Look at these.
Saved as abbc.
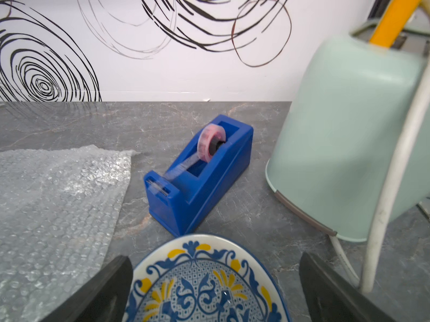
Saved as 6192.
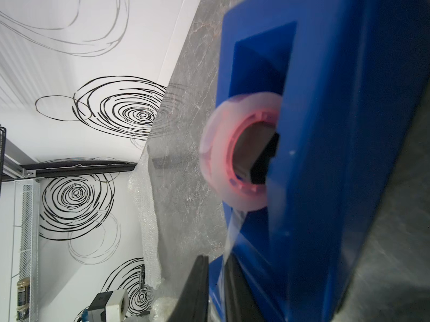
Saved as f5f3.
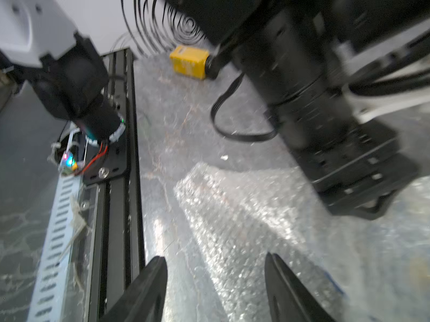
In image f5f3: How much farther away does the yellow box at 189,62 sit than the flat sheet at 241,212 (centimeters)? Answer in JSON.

{"estimate_cm": 13.6}

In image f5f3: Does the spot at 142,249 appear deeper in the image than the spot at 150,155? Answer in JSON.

{"estimate": false}

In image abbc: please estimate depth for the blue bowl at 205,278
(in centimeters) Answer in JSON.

{"estimate_cm": 15.0}

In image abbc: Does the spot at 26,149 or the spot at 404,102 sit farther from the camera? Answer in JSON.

{"estimate": "spot at 26,149"}

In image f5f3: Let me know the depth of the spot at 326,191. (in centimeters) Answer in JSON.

{"estimate_cm": 15.1}

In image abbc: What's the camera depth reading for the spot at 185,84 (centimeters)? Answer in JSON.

{"estimate_cm": 45.7}

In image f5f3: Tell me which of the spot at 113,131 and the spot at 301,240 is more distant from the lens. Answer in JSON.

{"estimate": "spot at 113,131"}

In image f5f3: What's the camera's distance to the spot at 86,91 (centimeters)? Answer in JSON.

{"estimate_cm": 23.7}

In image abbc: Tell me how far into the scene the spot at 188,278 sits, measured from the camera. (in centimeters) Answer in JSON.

{"estimate_cm": 15.0}

